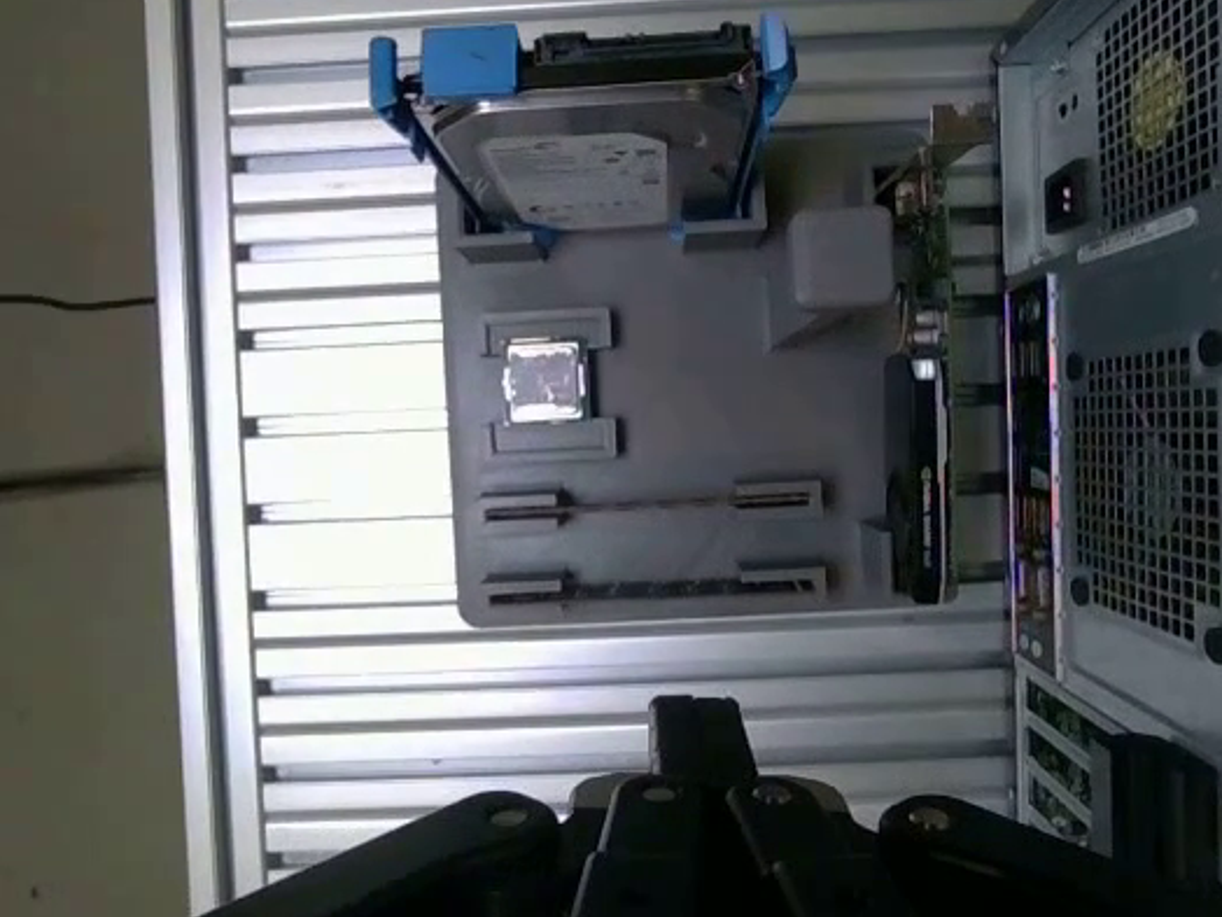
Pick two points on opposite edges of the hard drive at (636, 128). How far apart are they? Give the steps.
Physical size: about 11.1 cm
Edges: (405, 136), (769, 124)
Apparent size = sqrt((769 - 405)^2 + (136 - 124)^2) = 364 px
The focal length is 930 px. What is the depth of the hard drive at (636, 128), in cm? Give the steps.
Distance = focal length * physical size / apparent size = 930 * 11.1 / 364 = 28.4 cm
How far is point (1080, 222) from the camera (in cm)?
35.4
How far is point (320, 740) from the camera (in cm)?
41.7
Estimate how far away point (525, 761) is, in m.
0.414
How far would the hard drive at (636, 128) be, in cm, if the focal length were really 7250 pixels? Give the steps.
Distance = focal length * physical size / apparent size = 7250 * 11.1 / 364 = 221.1 cm
